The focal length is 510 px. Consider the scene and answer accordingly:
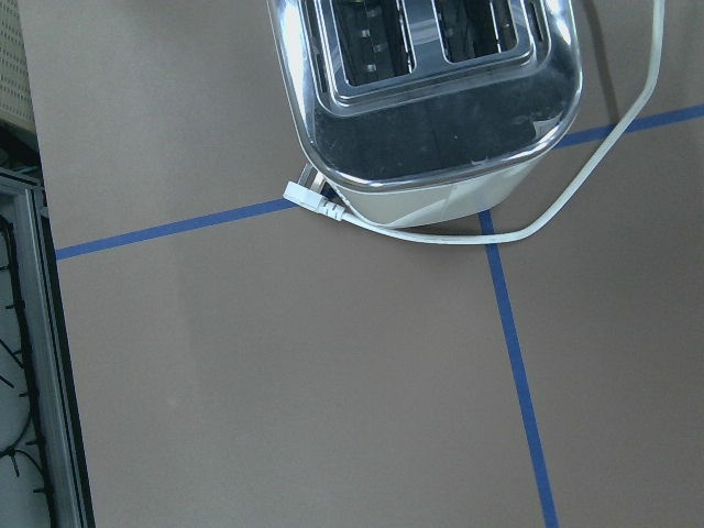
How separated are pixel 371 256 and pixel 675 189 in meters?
0.252

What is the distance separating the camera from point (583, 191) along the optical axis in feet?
1.377

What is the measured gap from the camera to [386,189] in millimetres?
265

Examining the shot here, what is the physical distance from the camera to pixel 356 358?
43.7cm

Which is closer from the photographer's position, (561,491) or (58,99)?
(561,491)

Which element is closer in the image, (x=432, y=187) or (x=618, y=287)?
(x=432, y=187)

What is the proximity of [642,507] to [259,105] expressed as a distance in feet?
1.522

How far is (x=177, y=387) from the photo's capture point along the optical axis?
45.7cm

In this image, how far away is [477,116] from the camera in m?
0.255

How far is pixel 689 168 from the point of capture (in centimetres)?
40.9

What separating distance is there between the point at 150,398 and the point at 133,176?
20.5 cm

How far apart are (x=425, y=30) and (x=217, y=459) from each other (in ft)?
1.243

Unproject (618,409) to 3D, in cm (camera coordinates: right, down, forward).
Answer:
(21.3, 11.5, 40.7)

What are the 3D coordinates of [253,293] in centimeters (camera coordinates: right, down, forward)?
(-8.7, 2.4, 45.3)

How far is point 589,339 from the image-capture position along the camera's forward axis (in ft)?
1.354

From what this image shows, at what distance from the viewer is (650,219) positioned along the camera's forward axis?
0.411 m

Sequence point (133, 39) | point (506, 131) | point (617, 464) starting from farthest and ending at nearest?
point (133, 39)
point (617, 464)
point (506, 131)

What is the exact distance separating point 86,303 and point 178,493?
7.58 inches

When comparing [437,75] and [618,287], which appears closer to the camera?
[437,75]

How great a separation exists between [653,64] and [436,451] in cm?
35.9

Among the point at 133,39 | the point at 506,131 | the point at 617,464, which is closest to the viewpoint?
the point at 506,131

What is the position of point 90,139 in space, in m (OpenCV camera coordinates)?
(-0.247, -0.121, 0.483)

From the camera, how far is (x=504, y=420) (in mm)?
418
